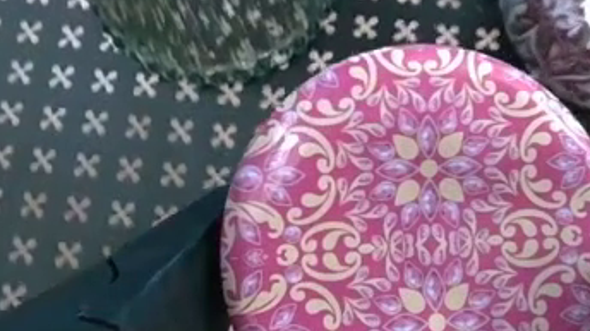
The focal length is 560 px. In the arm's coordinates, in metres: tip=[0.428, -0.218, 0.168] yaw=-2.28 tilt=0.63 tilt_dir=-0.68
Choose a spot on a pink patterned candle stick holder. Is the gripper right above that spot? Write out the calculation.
Pink patterned candle stick holder: pixel (424, 230)
Where the gripper would land: (416, 207)
Error right in the picture ≈ -0.001 m
Error up in the picture ≈ -0.006 m
Picture right, in the arm's axes = (cos(yaw), sin(yaw)) = (cos(-2.28), sin(-2.28)) = (-0.651, -0.759)
Picture up, in the arm's axes = (-sin(yaw), cos(yaw)) = (0.759, -0.651)
Move = error right × picture right + error up × picture up = -0.001 × (-0.651, -0.759) + (-0.006) × (0.759, -0.651) = (-0.004, 0.005) m
New position = tip + move = (0.428, -0.218) + (-0.004, 0.005) = (0.424, -0.213) m
Distance to move = √((-0.004)² + 0.005²) = 0.006 m
Lined up (within 0.02 m)? 0.006 < 0.02, so yes
